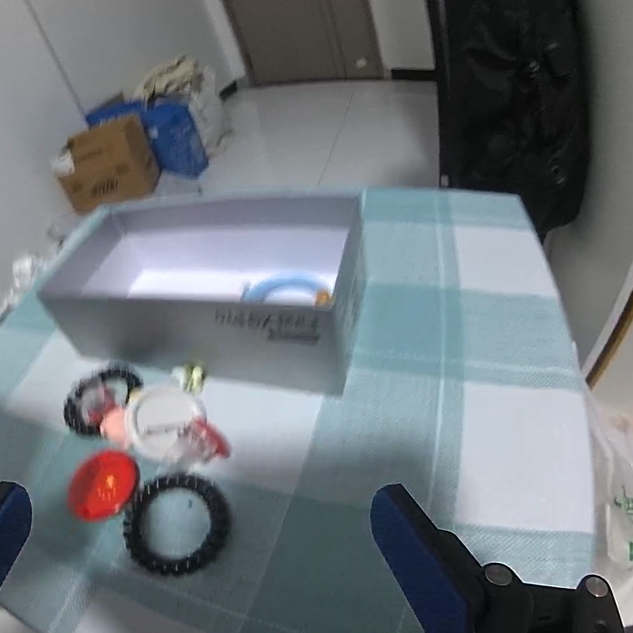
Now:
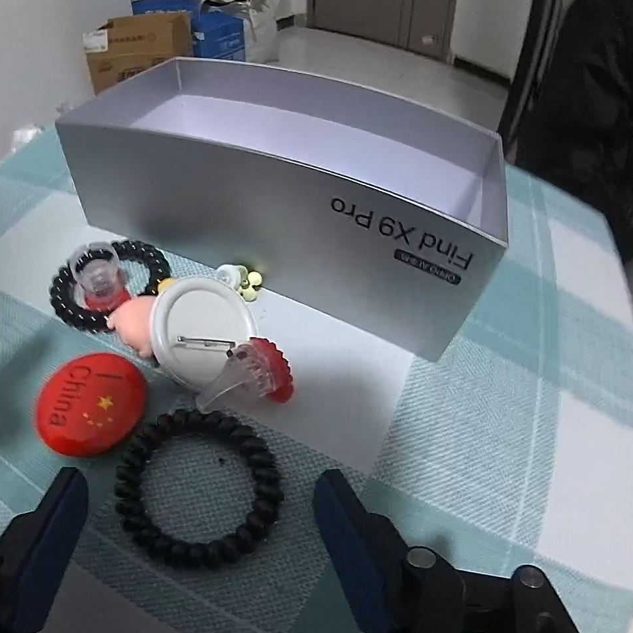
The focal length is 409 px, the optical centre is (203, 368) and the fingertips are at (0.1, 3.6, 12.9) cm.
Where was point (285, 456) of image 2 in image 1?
[231, 492]
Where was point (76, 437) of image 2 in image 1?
[95, 509]
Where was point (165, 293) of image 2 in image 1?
[132, 401]
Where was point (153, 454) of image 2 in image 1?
[144, 508]
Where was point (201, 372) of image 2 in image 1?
[163, 450]
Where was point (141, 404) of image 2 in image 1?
[134, 478]
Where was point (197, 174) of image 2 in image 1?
[136, 317]
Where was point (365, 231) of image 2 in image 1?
[242, 329]
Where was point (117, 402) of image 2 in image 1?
[117, 480]
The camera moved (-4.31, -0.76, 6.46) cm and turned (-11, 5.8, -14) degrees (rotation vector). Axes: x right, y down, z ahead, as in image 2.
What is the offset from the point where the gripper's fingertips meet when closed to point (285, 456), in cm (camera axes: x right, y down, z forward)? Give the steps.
Same point in image 1: (231, 492)
Lens distortion: small
Without the rotation = (231, 492) rotated by (11, -5.8, 14) degrees = (169, 409)
Disparity in x = 169 - 285 = -116 px
Pixels from centre = 169 - 203 = -34 px
Depth = (focal length * move right - pixels from centre * move ahead) / disparity = (409 * (-4.31) - (-34) * 6.46) / (-116) = (-1762.79 - (-219.64)) / (-116) = -1543.15 / (-116) = 13.3 cm
Right of the camera = (x - centre x) * depth / focal length = (285 - 203) * 13.3 / 409 = 2.7 cm
Down from the camera = (y - centre y) * depth / focal length = (456 - 368) * 13.3 / 409 = 2.9 cm
From the fingertips = (right, down, depth) - fingertips = (2.7, 2.9, 13.3) - (0.1, 3.6, 12.9) = (2.6, -0.7, 0.4) cm
Between the fingers? maybe
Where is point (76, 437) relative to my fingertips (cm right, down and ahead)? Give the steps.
Same point in image 1: (95, 509)
Lens distortion: too large to triangulate
Depth ≈ 13.2 cm
Right of the camera ≈ -4.3 cm
Down from the camera ≈ 2.3 cm
From the fingertips = (right, down, depth) - fingertips = (-4.3, 2.3, 13.2) - (0.1, 3.6, 12.9) = (-4.4, -1.3, 0.3) cm
Between the fingers? maybe
